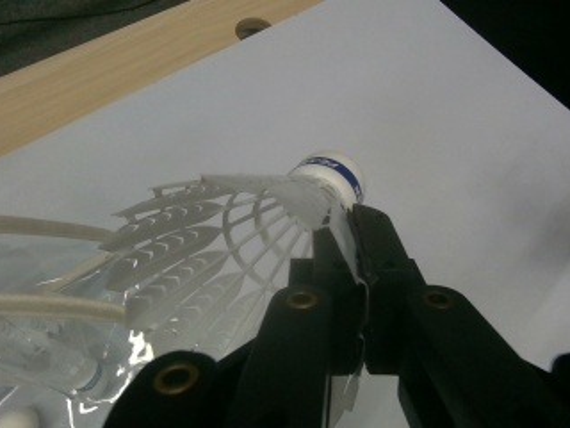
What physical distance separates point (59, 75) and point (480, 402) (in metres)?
0.49

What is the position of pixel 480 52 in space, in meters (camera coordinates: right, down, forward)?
(0.260, -0.215, 0.495)

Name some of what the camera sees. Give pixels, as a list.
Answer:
- shuttlecock [289,202]

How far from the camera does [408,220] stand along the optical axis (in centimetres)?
38.6

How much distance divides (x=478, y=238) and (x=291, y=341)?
15.08 inches

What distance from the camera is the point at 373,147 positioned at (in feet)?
1.37

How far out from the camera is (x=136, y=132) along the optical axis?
38.6 cm

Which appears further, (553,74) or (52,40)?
(52,40)

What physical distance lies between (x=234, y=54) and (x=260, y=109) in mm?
80

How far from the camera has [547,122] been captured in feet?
1.51

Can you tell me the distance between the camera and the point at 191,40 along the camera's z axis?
467 mm

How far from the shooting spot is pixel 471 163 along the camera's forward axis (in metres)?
0.42

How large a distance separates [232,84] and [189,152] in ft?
0.32

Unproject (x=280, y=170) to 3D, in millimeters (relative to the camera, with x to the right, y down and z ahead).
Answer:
(-4, -44, 391)

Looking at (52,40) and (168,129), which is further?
(52,40)

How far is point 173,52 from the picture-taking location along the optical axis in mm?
456

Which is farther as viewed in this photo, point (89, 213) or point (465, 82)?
point (465, 82)

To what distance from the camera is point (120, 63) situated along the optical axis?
0.44 meters
